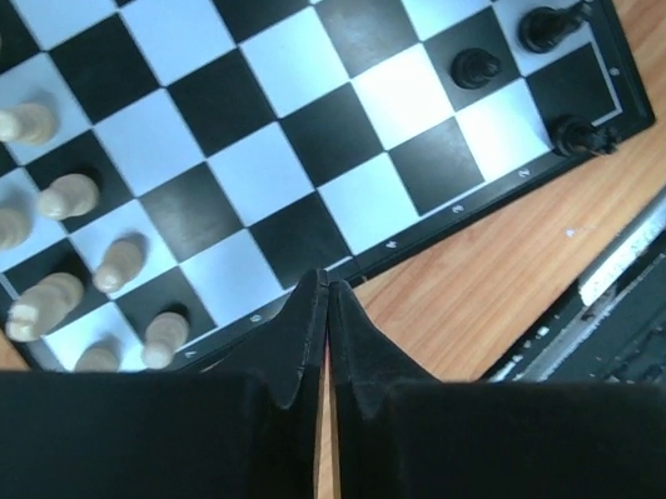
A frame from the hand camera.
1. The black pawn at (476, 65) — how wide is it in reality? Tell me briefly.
roughly 1.6 centimetres
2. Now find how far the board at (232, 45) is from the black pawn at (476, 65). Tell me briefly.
Best guess: 9.4 centimetres.
